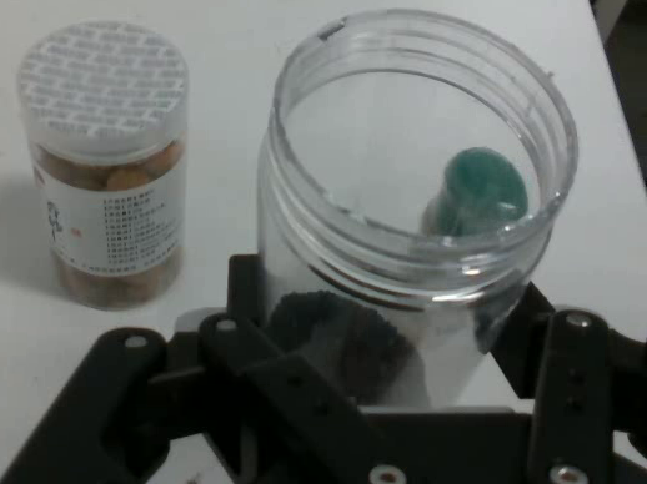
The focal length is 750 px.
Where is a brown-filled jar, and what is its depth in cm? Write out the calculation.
Location: (104, 85)
Endpoints: (34, 165), (184, 165)
Span in pixels = 184 − 34 = 150 px
True span ≈ 5.9 cm
Distance = focal length × true span / span in pixels = 750 × 5.9 / 150 = 29.5 cm
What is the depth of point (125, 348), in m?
0.14
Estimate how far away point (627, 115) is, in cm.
124.2
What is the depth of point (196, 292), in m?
0.37
